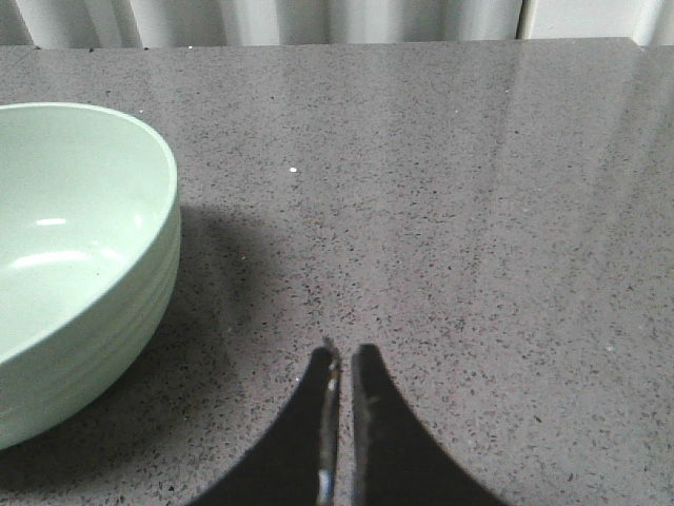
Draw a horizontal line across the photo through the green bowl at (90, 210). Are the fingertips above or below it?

Below.

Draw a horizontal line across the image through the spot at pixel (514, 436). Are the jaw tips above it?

Yes.

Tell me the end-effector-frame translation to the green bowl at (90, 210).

15.0 centimeters to the left, 2.2 centimeters down and 20.5 centimeters forward.

